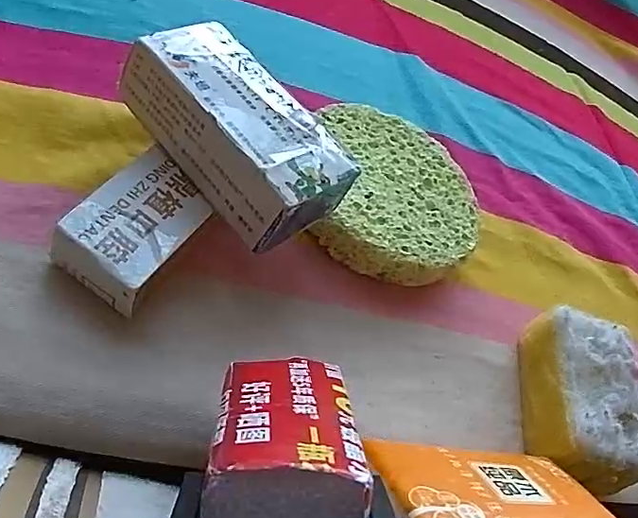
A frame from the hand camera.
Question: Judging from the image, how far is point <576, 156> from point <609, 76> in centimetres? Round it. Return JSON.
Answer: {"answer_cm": 23}

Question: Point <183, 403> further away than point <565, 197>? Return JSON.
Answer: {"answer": false}

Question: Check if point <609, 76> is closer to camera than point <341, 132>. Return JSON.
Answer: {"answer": false}

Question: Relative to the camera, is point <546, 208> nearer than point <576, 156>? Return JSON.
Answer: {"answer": true}

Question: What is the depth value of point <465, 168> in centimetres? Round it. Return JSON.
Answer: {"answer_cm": 27}

